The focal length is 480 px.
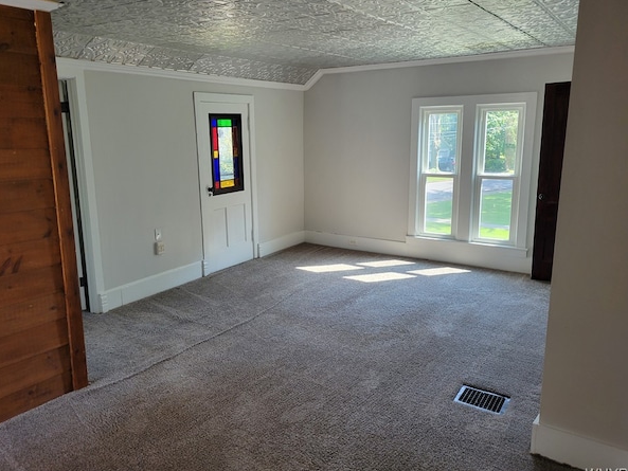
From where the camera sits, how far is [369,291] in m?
4.91

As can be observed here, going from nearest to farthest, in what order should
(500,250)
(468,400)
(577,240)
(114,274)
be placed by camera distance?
(577,240) < (468,400) < (114,274) < (500,250)

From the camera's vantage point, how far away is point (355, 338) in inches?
151

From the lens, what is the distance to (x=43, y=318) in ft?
9.45

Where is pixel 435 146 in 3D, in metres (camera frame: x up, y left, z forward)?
(1.08, -1.47, 5.78)

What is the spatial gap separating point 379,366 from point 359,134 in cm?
363

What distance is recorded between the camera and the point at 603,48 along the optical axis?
2030 mm

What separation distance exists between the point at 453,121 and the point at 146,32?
3.53m

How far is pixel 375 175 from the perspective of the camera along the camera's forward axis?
245 inches

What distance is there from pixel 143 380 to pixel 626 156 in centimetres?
305

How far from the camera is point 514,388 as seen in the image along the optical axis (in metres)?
3.07

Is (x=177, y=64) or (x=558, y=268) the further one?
(x=177, y=64)

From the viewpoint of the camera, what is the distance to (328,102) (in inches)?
252

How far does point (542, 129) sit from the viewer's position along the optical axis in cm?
496

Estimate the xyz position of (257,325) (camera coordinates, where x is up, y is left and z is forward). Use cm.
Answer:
(-77, 48, 409)

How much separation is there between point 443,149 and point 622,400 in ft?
13.0

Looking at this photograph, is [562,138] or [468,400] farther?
[562,138]

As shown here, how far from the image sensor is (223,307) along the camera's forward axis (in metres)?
4.51

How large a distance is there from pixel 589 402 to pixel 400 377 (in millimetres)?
1196

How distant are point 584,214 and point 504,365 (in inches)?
61.6

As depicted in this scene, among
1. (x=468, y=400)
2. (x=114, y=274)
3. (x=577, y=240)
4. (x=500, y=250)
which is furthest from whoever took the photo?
(x=500, y=250)

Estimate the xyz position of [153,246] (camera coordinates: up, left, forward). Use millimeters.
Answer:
(-107, 1618, 4814)

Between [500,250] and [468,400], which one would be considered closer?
[468,400]
